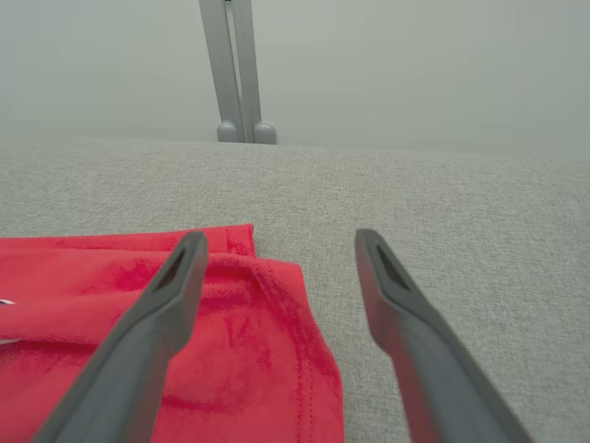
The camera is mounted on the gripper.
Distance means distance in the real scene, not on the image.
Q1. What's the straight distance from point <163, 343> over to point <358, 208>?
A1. about 21.7 cm

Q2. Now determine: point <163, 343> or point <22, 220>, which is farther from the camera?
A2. point <22, 220>

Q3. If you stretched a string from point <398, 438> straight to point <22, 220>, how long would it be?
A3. about 28.9 cm

